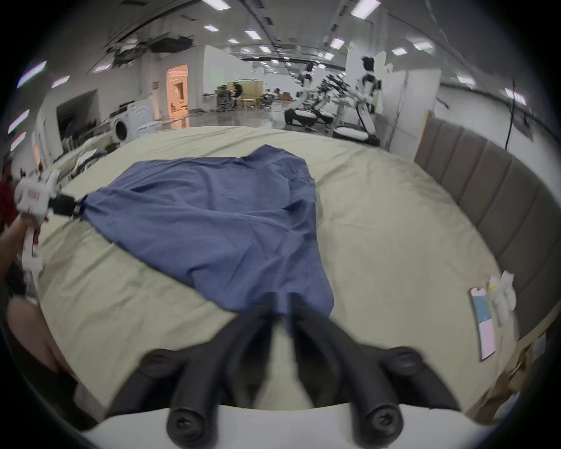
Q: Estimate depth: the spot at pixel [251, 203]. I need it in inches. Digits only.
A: 11.8
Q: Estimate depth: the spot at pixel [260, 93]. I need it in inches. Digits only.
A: 231.3
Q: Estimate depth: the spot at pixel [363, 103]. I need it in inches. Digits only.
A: 67.8
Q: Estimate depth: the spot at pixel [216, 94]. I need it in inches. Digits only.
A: 182.7
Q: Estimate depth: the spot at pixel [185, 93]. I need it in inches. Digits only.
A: 196.4
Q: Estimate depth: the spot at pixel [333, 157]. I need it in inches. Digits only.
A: 21.9
